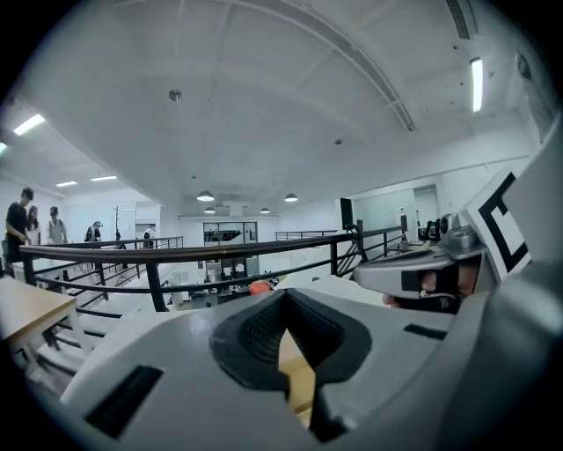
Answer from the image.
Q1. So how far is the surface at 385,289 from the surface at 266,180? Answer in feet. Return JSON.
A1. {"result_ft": 17.7}

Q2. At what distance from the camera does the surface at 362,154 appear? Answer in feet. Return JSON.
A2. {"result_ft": 11.0}

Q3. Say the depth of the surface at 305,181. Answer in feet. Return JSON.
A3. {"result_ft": 17.2}

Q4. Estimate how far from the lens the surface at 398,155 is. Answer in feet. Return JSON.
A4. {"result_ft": 8.4}

